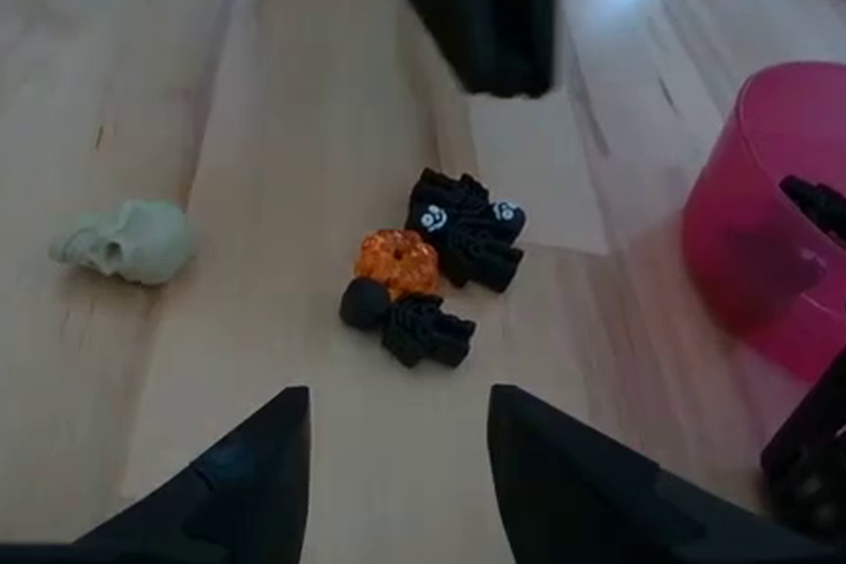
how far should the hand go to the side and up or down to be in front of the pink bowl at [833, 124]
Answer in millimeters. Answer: 164 millimetres to the right and 37 millimetres up.
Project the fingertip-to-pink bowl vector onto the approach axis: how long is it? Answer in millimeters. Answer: 135 millimetres more.
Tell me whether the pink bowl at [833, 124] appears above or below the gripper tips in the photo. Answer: The pink bowl at [833, 124] appears above the gripper tips in the photo.
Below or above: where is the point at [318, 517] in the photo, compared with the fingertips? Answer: The point at [318, 517] appears below the fingertips in the photo.
